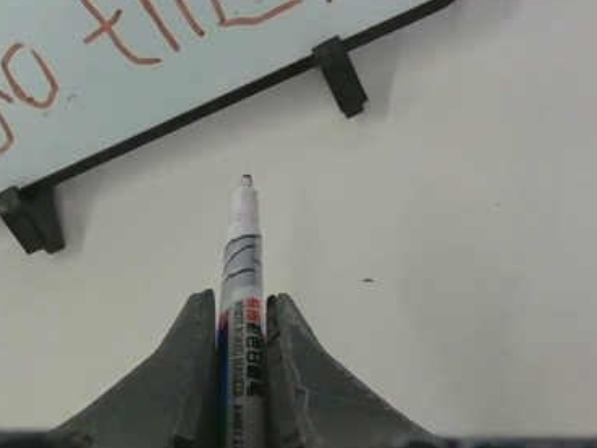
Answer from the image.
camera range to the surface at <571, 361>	0.26 m
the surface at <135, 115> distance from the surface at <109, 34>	0.04 m
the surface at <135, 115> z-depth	0.30 m
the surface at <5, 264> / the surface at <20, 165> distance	0.05 m
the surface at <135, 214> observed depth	0.32 m
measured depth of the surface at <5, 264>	0.32 m
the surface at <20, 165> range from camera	0.31 m
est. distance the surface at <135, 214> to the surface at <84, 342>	0.06 m
